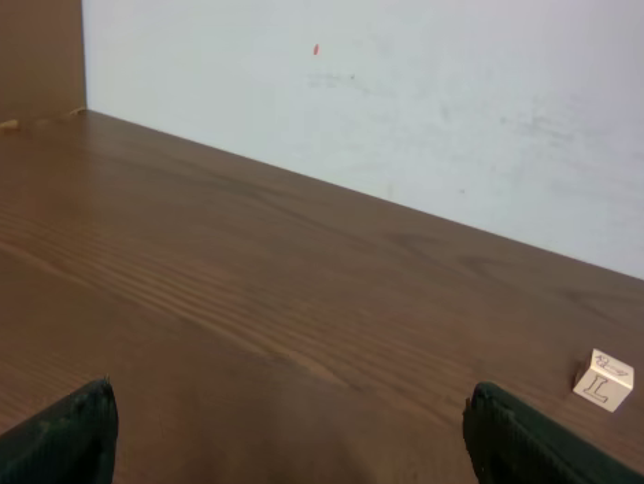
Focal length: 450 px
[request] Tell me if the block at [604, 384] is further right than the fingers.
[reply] yep
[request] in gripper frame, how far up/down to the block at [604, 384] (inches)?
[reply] Down 6.8 in.
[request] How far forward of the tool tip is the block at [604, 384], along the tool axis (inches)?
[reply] 7.5 in.
